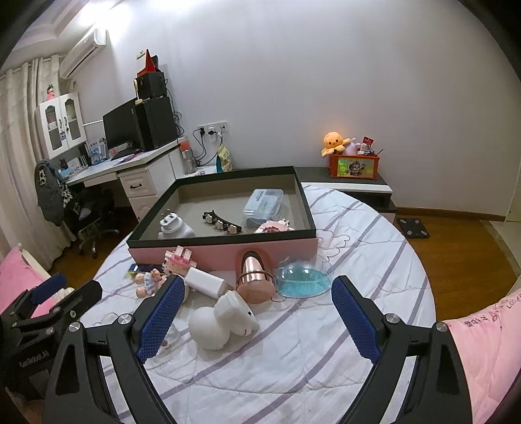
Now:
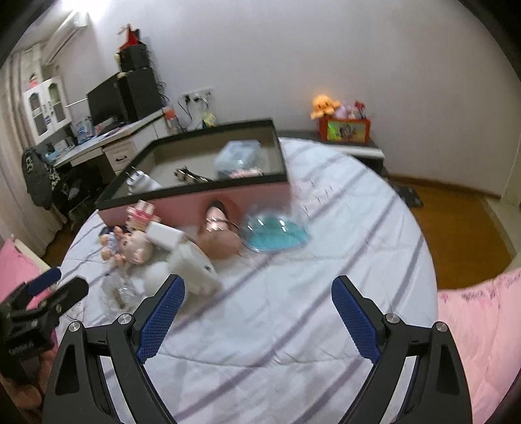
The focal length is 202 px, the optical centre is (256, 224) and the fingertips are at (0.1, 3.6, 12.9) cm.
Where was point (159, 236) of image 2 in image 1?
[198, 281]
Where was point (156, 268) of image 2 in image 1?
[202, 312]
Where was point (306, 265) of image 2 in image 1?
[331, 308]
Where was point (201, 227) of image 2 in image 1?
[238, 275]
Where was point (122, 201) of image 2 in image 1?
[158, 243]
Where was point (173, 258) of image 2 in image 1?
[221, 306]
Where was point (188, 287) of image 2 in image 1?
[234, 330]
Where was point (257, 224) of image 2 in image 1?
[288, 273]
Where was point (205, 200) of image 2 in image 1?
[240, 250]
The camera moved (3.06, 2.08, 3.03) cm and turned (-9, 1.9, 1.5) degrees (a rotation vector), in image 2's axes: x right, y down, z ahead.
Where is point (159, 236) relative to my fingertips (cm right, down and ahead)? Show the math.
Same point in image 1: (198, 281)
Lens distortion: too large to triangulate
Depth ~ 19.3 cm
Right of the camera ~ -10.2 cm
Down from the camera ~ 1.3 cm
Offset = (right, down, depth) - fingertips = (-10.2, 1.3, 19.3) - (0.1, 3.6, 12.9) = (-10.3, -2.3, 6.4) cm
Would closing now pinch that exact spot? no
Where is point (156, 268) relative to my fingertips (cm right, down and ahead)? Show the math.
Same point in image 1: (202, 312)
Lens distortion: too large to triangulate
Depth ~ 15.8 cm
Right of the camera ~ -8.8 cm
Down from the camera ~ 3.9 cm
Offset = (right, down, depth) - fingertips = (-8.8, 3.9, 15.8) - (0.1, 3.6, 12.9) = (-8.9, 0.3, 2.9) cm
Would closing now pinch that exact spot? no
